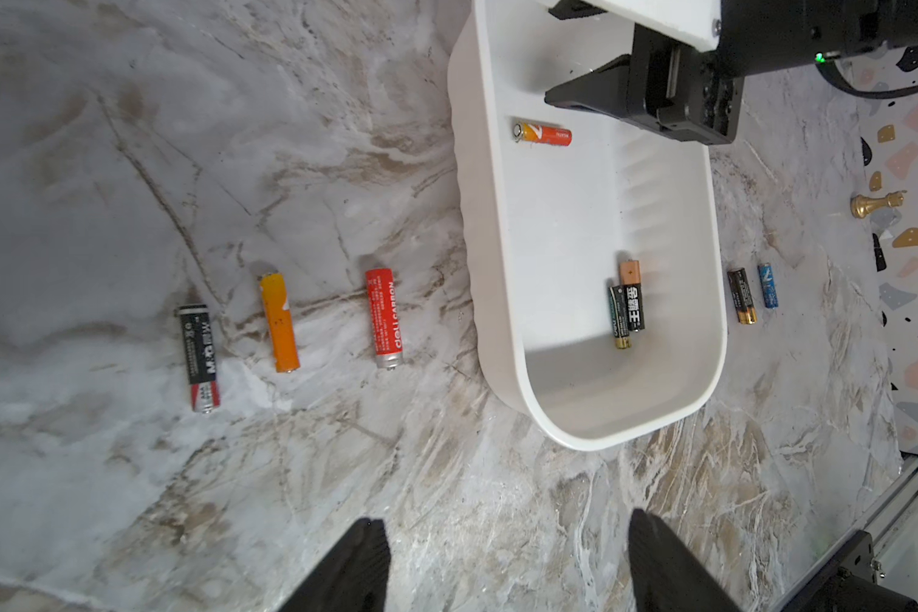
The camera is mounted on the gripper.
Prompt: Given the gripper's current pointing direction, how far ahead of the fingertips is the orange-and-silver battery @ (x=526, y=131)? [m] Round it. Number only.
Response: 0.22

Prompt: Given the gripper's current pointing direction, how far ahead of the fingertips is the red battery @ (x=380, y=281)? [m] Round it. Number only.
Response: 0.13

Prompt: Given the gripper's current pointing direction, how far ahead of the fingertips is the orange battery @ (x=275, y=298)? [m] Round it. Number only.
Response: 0.11

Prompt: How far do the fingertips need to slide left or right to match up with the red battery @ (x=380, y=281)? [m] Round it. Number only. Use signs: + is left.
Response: +0.07

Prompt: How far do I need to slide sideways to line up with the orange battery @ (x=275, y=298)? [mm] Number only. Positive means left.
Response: +108

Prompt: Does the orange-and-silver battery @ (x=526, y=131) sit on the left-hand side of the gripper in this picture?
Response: Nope.

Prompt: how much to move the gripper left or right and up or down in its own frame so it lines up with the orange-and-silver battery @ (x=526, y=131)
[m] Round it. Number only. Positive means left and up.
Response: [-0.01, +0.06]

